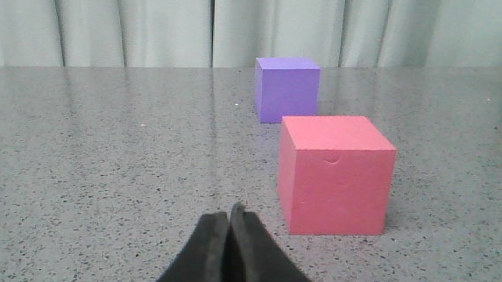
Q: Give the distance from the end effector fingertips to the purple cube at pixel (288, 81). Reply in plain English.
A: The distance separating the purple cube at pixel (288, 81) from the fingertips is 13.8 inches.
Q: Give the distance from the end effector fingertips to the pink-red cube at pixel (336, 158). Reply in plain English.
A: The distance separating the pink-red cube at pixel (336, 158) from the fingertips is 6.2 inches.
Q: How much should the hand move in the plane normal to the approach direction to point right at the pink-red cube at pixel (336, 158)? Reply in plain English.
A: The in-plane displacement from the gripper axis to the pink-red cube at pixel (336, 158) amounts to 2.7 inches to the right and 1.1 inches down.
